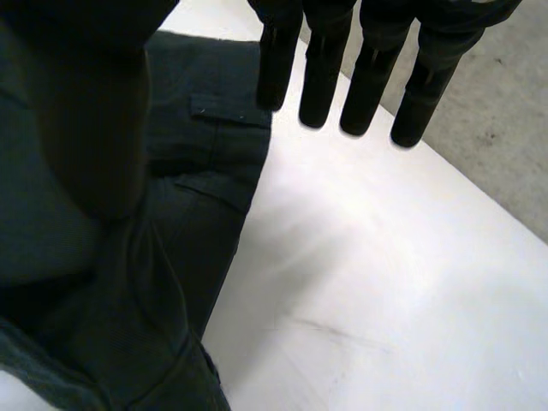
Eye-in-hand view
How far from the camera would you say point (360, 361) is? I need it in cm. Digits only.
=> 22.7
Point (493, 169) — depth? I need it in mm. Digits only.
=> 579
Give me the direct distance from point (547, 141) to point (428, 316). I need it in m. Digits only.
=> 0.426
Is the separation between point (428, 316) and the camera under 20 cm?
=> nope
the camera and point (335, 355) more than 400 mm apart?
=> nope
